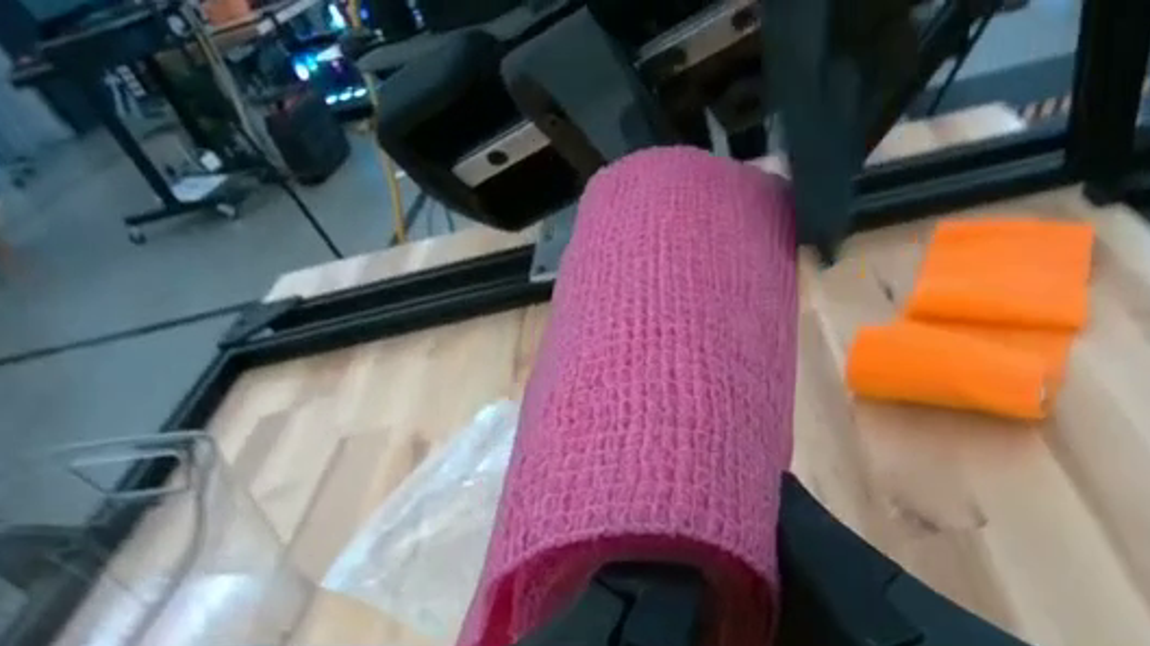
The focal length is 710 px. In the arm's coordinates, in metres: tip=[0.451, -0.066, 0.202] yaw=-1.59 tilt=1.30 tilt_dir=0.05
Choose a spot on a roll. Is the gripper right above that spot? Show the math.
Roll: pixel (668, 373)
Going straight down, the gripper lands at: (727, 521)
Gap right in the image ≈ -0.003 m
Gap up in the image ≈ 0.001 m
Image right, in the arm's axes = (cos(yaw), sin(yaw)) = (cos(-1.59), sin(-1.59)) = (-0.019, -1.000)
Image up, in the arm's axes = (-sin(yaw), cos(yaw)) = (1.000, -0.019)
Move = gap right × image right + gap up × image up = -0.003 × (-0.019, -1.000) + 0.001 × (1.000, -0.019) = (0.001, 0.003) m
Target = tip + move = (0.451, -0.066) + (0.001, 0.003) = (0.452, -0.063) m
Distance to move = √(0.001² + 0.003²) = 0.003 m
Lined up (within 0.02 m)? 0.003 < 0.02, so yes
